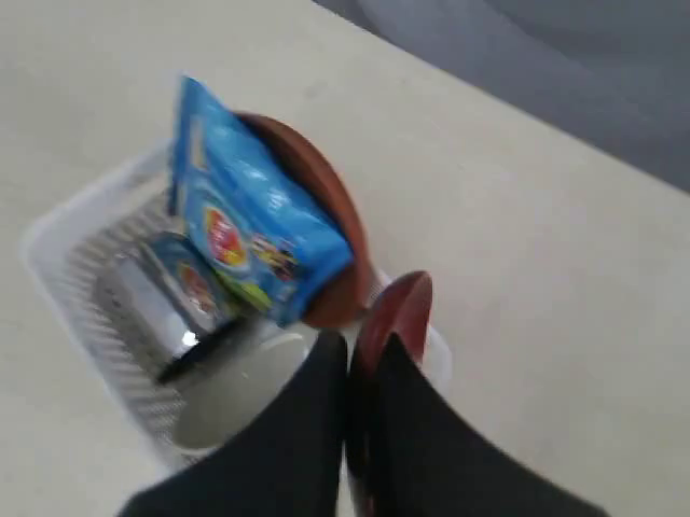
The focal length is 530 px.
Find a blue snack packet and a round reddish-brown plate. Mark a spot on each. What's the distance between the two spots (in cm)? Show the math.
Blue snack packet: pixel (272, 245), depth ≈ 27.3 cm
Round reddish-brown plate: pixel (339, 302), depth ≈ 30.6 cm
Gap across the image ≈ 4.8 cm
Depth gap = 30.6 - 27.3 = 3.3 cm
Straight-line distance = √(gap across the image² + depth gap²) = √(4.8² + 3.3²) = 5.8 cm
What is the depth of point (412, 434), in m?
0.075
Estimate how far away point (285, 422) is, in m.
0.078
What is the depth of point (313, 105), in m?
0.417
